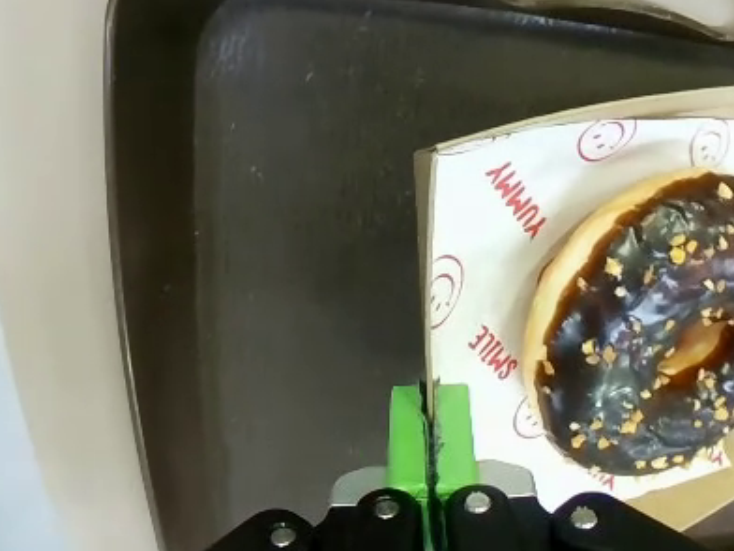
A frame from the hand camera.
Weighing the chocolate donut at (673, 325) against the surface at (302, 323) for camera distance, the nearer is the chocolate donut at (673, 325).
From where the picture was taken, the surface at (274, 119) is about 199 mm away.
Depth comparison of the surface at (459, 21) and the surface at (171, 418): the farther is the surface at (171, 418).
The surface at (630, 278) appears at a camera distance of 143 mm.
Looking through the camera, the surface at (343, 119) is about 198 mm away.
The surface at (45, 148) is at a depth of 212 mm.
